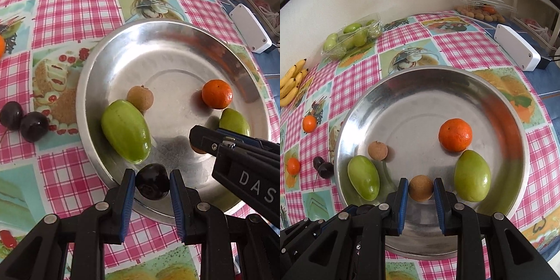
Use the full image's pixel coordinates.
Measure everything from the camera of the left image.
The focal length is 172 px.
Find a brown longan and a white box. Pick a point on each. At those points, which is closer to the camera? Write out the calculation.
Brown longan: pixel (140, 99), depth: about 15.4 cm
White box: pixel (251, 28), depth: about 26.8 cm
Depths: 15.4 < 26.8
Answer: brown longan
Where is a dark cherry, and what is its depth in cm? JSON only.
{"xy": [152, 181], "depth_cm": 11.9}
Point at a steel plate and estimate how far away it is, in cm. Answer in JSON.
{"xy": [119, 49], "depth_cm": 16.4}
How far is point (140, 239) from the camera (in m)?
0.14
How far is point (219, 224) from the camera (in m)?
0.06
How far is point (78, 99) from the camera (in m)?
0.12
